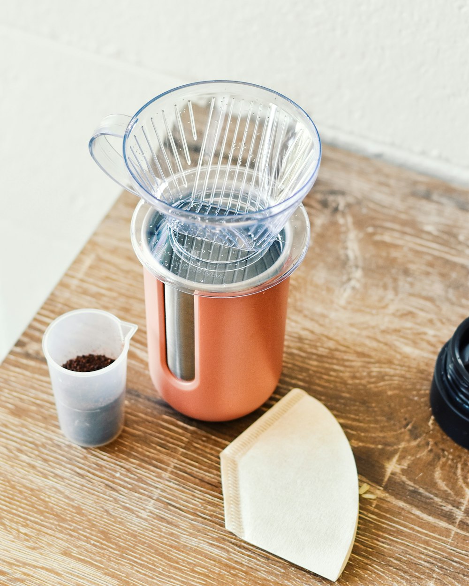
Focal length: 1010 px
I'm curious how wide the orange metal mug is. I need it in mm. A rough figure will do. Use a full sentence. The breadth of the orange metal mug is about 84 millimetres.
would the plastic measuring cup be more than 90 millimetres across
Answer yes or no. no
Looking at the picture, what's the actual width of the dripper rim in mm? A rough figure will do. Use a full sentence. The physical width of the dripper rim comes out to 108 millimetres.
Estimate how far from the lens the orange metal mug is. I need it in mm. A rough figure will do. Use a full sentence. The orange metal mug sits 607 millimetres from the camera.
